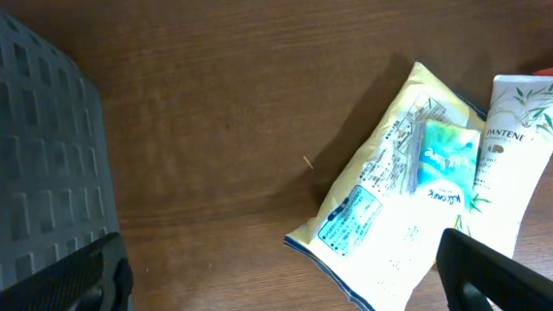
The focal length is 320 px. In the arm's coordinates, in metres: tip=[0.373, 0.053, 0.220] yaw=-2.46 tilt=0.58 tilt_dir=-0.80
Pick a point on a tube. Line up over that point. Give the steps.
Tube: at (516, 157)
Spot straight below the gripper: (296, 197)
Offset right in the picture ≈ 0.196 m
Offset up in the picture ≈ 0.040 m
Picture right, in the arm's axes = (cos(yaw), sin(yaw)) = (cos(-2.46), sin(-2.46)) = (-0.777, -0.630)
Picture up, in the arm's axes = (-sin(yaw), cos(yaw)) = (0.630, -0.777)
Move = offset right * picture right + offset up * picture up = 0.196 * (-0.777, -0.630) + 0.040 * (0.630, -0.777) = (-0.127, -0.155) m
Goal = tip + move = (0.373, 0.053) + (-0.127, -0.155) = (0.246, -0.102) m
Length of the move = sqrt((-0.127)^2 + (-0.155)^2) = 0.200 m
Already lined up (within 0.02 m)? 0.200 >= 0.02, so no
